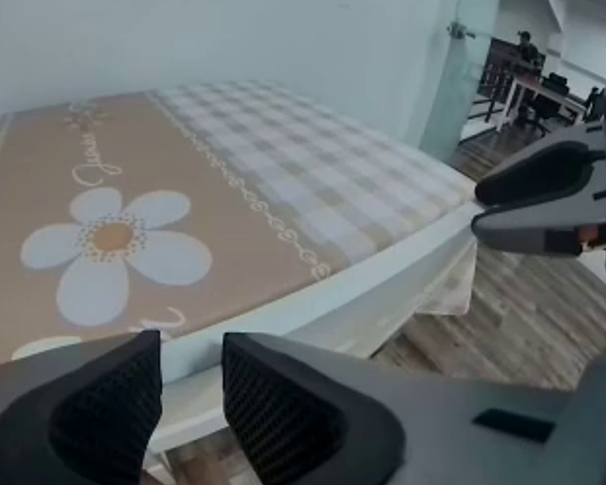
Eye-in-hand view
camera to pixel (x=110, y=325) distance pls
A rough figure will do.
0.18 metres

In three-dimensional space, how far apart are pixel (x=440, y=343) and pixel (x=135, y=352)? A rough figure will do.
1.32 metres

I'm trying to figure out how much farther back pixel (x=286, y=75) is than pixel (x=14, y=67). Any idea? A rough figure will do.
0.54 metres

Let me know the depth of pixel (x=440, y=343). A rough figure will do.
1.20 metres

